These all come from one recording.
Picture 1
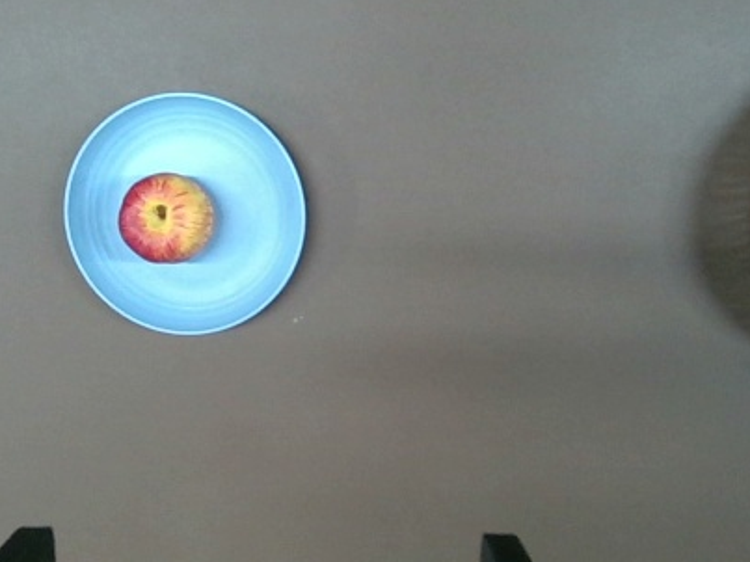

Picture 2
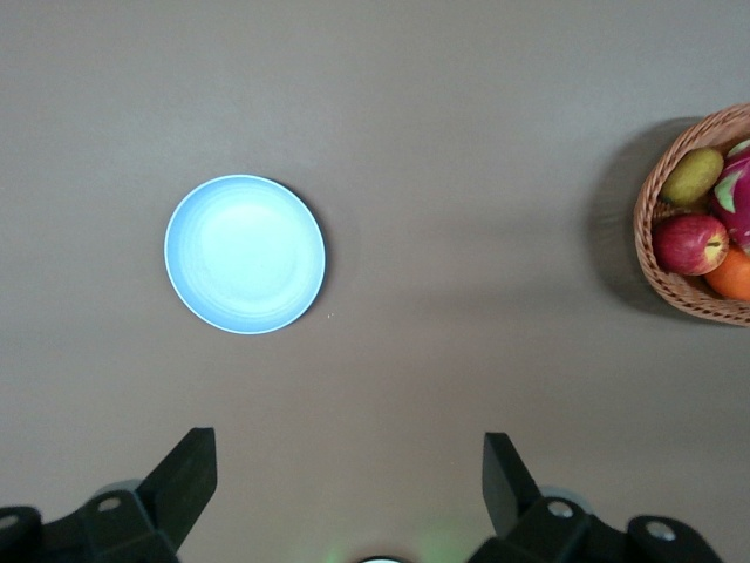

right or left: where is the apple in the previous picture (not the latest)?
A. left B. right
A
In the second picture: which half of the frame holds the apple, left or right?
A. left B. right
B
